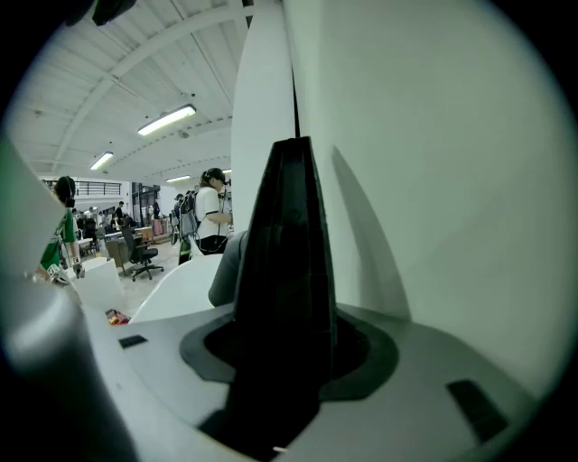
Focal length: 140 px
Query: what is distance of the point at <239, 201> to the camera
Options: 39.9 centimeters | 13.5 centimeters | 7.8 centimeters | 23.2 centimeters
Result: 39.9 centimeters
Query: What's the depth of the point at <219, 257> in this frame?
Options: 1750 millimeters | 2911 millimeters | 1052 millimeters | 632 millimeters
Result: 1052 millimeters
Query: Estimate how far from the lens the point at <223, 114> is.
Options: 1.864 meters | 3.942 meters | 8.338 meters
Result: 1.864 meters
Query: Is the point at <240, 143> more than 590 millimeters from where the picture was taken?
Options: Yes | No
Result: No
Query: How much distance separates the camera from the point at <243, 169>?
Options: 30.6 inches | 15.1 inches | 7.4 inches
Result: 15.1 inches
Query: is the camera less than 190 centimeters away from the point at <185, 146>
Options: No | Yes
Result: No
